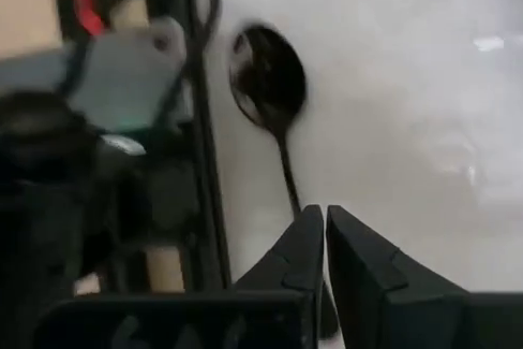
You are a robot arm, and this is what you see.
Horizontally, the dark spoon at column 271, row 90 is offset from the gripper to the left.
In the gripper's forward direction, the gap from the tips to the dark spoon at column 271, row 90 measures 11.2 cm.
